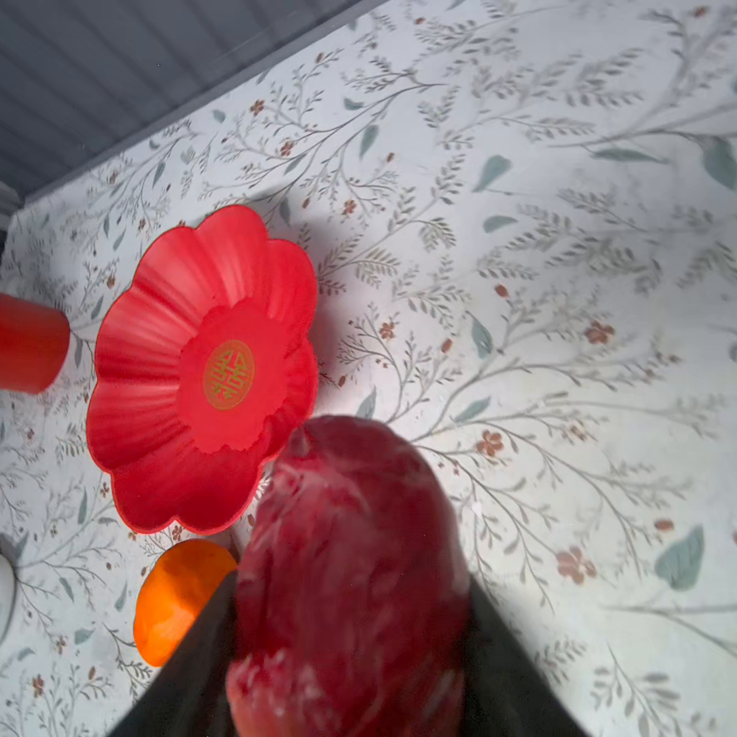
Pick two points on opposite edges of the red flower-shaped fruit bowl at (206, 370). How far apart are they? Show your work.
Physical span ≈ 24.4 cm
Edges: (114, 501), (289, 242)
Span in the image = sqrt((289 - 114)^2 + (501 - 242)^2) = 313 px
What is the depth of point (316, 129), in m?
0.394
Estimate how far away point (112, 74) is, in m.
0.504
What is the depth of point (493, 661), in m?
0.069
